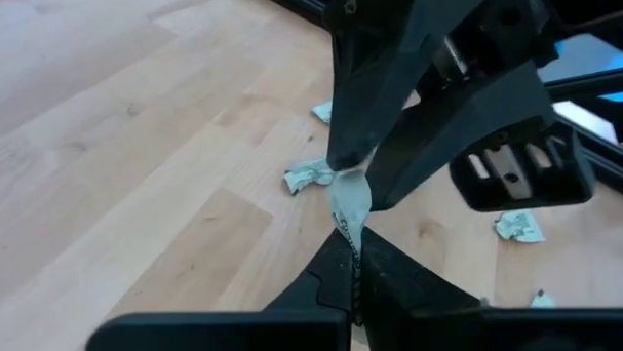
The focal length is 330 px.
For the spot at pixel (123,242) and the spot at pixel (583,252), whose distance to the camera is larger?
The spot at pixel (583,252).

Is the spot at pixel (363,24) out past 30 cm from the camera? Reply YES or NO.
NO.

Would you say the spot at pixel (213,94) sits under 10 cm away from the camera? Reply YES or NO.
NO.

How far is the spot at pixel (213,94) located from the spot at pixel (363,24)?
21.9 cm.

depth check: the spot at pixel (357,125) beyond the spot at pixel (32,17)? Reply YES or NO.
NO.

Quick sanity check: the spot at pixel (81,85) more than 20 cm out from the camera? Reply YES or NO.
YES.

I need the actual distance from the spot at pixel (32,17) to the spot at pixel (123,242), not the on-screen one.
25.0 cm.

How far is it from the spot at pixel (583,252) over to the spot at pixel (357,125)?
36.4 cm.

